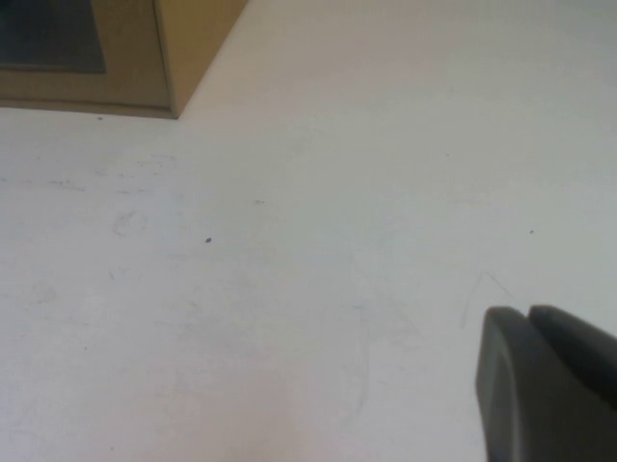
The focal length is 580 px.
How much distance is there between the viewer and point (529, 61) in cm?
52.3

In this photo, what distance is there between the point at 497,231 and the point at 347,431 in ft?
0.53

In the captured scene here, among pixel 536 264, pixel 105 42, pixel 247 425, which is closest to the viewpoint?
pixel 247 425

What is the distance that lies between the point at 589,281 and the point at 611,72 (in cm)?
27.4

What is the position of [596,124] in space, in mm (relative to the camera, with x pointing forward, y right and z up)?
(436, 219, 84)

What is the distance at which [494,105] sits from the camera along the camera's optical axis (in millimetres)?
463

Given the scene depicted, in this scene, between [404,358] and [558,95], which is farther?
[558,95]

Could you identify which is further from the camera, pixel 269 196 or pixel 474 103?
pixel 474 103

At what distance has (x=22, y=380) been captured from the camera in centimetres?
27.6

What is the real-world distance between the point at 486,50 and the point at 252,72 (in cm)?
21.8

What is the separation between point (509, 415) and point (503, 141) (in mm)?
361

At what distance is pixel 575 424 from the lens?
73 millimetres

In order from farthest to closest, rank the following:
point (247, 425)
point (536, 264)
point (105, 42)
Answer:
1. point (105, 42)
2. point (536, 264)
3. point (247, 425)

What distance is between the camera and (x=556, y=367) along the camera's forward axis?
3.48 inches

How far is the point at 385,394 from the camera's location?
264 millimetres

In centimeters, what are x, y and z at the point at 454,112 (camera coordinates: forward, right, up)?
(45.8, 12.0, 9.8)

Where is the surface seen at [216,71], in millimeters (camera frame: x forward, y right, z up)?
(521, -75, 148)

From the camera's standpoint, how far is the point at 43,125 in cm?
45.6

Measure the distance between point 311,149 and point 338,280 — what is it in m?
0.14

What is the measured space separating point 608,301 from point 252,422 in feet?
0.63

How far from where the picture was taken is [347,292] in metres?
0.31

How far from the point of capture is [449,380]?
0.27 m

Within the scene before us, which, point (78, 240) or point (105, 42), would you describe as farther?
point (105, 42)
